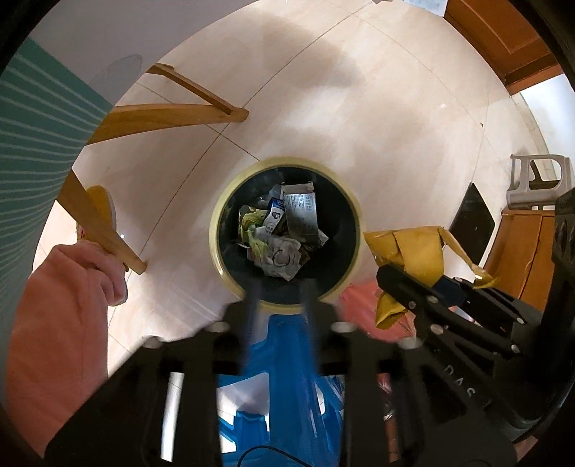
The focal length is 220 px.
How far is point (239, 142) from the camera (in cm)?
58.0
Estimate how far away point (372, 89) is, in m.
0.610
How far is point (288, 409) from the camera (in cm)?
29.3
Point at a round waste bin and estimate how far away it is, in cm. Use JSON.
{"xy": [330, 265], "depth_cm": 42.4}
